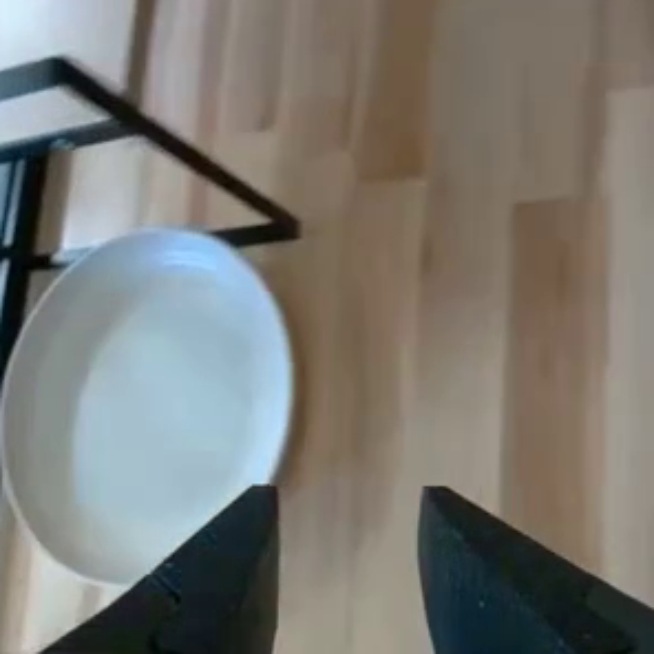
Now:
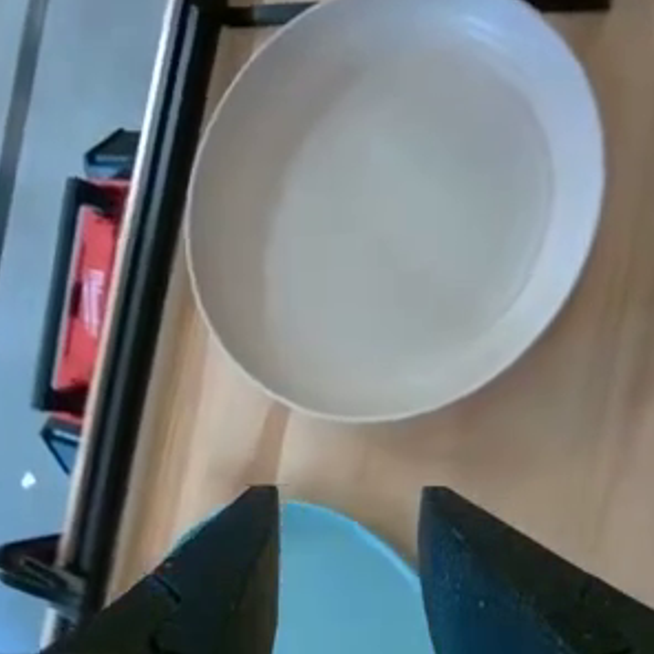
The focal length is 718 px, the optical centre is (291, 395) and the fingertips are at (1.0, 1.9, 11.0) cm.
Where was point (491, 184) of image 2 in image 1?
[229, 375]
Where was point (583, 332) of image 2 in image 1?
[311, 485]
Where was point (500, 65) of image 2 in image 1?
[220, 285]
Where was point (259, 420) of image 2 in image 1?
[77, 601]
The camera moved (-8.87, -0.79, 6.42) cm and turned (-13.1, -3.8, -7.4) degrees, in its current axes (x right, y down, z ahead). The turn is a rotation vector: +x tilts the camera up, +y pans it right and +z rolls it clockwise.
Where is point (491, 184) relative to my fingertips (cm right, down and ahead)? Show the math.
Match in image 1: (229, 375)
Lens distortion: small
Without the rotation = (229, 375) rotated by (13.1, 3.8, 7.4) degrees = (290, 202)
Disparity in x = 290 - 491 = -201 px
Pixels from centre = 290 - 291 = -1 px
Depth = (focal length * move right - pixels from centre * move ahead) / disparity = (718 * (-8.87) - (-1) * 6.42) / (-201) = (-6368.66 - (-6.42)) / (-201) = -6362.24 / (-201) = 31.7 cm
Right of the camera = (x - centre x) * depth / focal length = (491 - 291) * 31.7 / 718 = 8.8 cm
Down from the camera = (y - centre y) * depth / focal length = (184 - 395) * 31.7 / 718 = -9.3 cm
From the fingertips = (right, down, depth) - fingertips = (8.8, -9.3, 31.7) - (1.0, 1.9, 11.0) = (7.8, -11.2, 20.7) cm
Would closing now pinch that exact spot? no
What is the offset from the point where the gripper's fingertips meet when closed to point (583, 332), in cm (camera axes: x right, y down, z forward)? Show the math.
Match in image 1: (311, 485)
Lens distortion: small
Without the rotation = (311, 485) rotated by (13.1, 3.8, 7.4) degrees = (358, 325)
Disparity in x = 358 - 583 = -225 px
Pixels from centre = 358 - 291 = 67 px
Depth = (focal length * move right - pixels from centre * move ahead) / disparity = (718 * (-8.87) - 67 * 6.42) / (-225) = (-6368.66 - 430.14) / (-225) = -6798.8 / (-225) = 30.2 cm
Right of the camera = (x - centre x) * depth / focal length = (583 - 291) * 30.2 / 718 = 12.3 cm
Down from the camera = (y - centre y) * depth / focal length = (332 - 395) * 30.2 / 718 = -2.6 cm
From the fingertips = (right, down, depth) - fingertips = (12.3, -2.6, 30.2) - (1.0, 1.9, 11.0) = (11.3, -4.5, 19.2) cm
Would closing now pinch that exact spot? no
